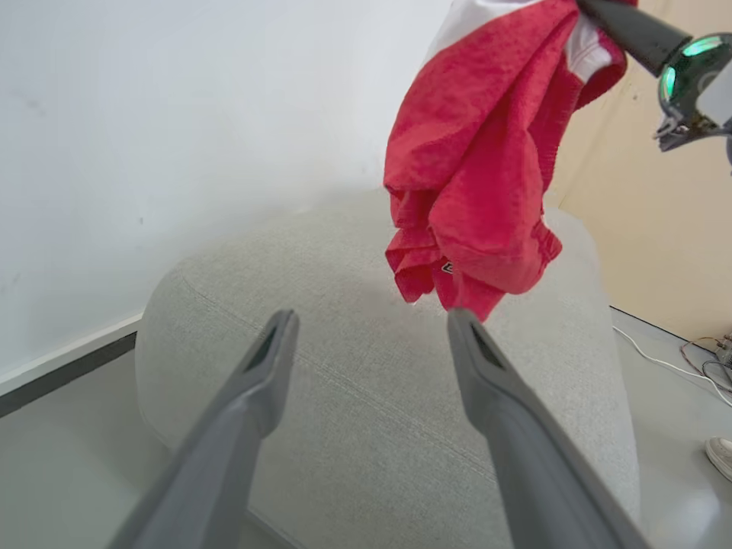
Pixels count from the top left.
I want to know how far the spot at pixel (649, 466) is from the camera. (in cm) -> I'd estimate 80.2 centimetres.
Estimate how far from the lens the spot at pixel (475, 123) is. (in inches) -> The camera is 8.7 inches from the spot at pixel (475, 123).
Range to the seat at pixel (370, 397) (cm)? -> Estimated at 32.9 centimetres.
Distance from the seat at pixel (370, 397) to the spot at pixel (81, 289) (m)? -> Around 0.513 metres, point to point.
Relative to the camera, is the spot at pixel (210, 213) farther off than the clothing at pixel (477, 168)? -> yes
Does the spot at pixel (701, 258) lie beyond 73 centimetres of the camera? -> yes
